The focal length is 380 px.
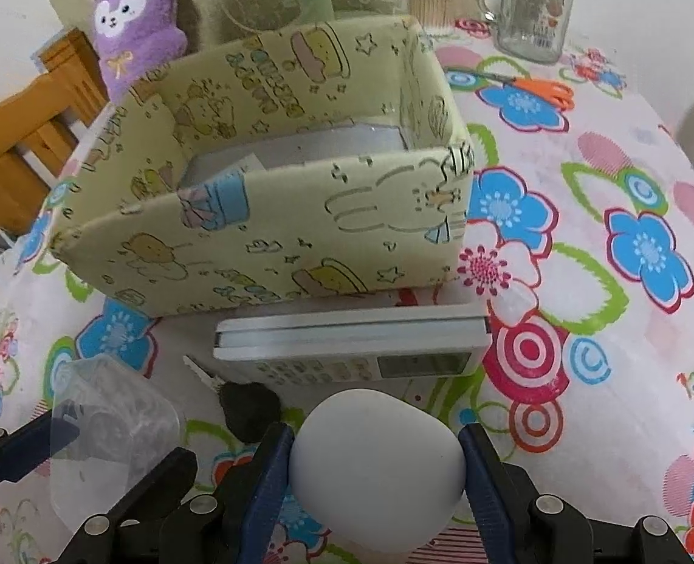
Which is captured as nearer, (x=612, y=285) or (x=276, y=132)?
(x=612, y=285)

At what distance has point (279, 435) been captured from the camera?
104 millimetres

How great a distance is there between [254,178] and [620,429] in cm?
21.0

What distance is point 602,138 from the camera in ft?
0.84

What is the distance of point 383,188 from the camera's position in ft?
0.43

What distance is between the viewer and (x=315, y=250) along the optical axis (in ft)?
0.54

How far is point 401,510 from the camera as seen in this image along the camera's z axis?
9.1 cm

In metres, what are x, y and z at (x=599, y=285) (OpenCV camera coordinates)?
(0.151, -0.003, 0.190)

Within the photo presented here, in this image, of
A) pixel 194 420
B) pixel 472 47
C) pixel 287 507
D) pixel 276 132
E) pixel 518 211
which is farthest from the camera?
pixel 472 47

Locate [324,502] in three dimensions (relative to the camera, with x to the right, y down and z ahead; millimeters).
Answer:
(-8, 65, 97)

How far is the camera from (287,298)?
204mm

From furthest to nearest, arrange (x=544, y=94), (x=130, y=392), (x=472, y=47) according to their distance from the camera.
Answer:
(x=472, y=47)
(x=544, y=94)
(x=130, y=392)

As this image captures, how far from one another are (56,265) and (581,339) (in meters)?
0.42

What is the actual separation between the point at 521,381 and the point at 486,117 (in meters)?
0.22

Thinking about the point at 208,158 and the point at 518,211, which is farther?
the point at 208,158

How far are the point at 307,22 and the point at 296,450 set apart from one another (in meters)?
0.41

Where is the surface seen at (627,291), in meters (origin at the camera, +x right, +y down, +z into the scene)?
(0.172, -0.001, 0.185)

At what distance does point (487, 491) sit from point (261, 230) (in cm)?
12.4

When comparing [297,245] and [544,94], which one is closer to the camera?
[297,245]

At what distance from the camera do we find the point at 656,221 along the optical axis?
208 mm

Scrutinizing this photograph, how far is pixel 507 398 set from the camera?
6.62 inches

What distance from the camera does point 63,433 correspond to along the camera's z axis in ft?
0.39

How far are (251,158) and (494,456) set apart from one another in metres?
0.22
